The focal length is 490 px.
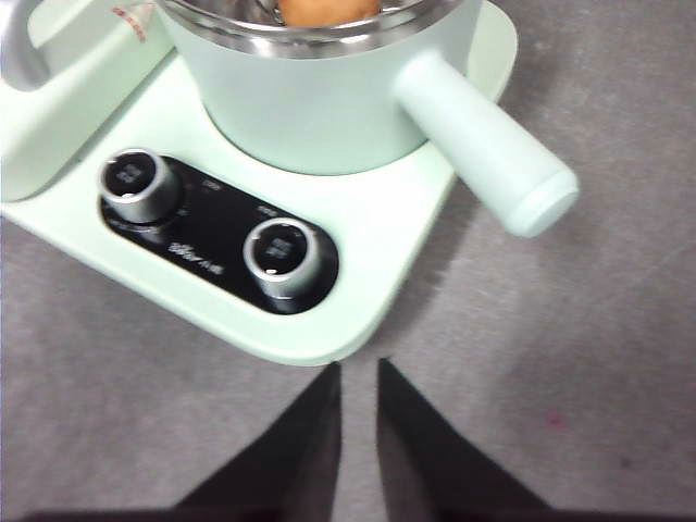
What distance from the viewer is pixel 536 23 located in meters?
0.381

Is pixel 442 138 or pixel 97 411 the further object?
pixel 97 411

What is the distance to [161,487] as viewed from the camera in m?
0.252

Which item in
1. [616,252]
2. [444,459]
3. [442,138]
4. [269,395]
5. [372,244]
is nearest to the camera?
[444,459]

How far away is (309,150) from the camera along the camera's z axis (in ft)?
0.798

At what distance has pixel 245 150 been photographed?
267mm

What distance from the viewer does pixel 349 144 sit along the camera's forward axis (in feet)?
0.780

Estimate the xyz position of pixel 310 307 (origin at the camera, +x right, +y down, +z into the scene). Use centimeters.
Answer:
(-2.2, 2.3, 23.0)

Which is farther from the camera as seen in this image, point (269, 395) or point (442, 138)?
point (269, 395)

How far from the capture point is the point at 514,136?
185 millimetres

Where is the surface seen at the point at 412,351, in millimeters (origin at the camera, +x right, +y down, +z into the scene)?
(32, 52, 277)

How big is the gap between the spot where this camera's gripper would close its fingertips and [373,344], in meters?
0.158

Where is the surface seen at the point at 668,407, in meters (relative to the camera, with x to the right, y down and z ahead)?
(0.164, 0.078, 0.258)

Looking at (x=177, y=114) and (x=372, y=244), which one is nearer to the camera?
(x=372, y=244)

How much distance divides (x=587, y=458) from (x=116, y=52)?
32.6 cm

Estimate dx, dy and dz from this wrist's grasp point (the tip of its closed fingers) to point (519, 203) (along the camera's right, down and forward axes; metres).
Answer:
(0.058, -0.050, 0.056)

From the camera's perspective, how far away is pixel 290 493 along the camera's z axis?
70mm

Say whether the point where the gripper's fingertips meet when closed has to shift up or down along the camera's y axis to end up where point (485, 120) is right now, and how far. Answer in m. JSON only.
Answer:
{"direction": "up", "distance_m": 0.084}

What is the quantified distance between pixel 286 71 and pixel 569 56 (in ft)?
0.853

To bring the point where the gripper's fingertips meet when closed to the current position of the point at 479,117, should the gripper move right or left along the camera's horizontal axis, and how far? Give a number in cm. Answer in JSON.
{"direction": "right", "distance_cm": 4.7}

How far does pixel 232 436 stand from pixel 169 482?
0.037 m

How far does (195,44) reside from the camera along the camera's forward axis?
0.208m

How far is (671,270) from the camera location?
29.1 cm

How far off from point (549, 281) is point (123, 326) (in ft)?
0.830

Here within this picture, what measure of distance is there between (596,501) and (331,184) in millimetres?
207

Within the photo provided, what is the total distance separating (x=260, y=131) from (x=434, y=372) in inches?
6.21

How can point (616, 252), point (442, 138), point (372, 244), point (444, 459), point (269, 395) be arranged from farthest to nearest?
point (616, 252) → point (269, 395) → point (372, 244) → point (442, 138) → point (444, 459)
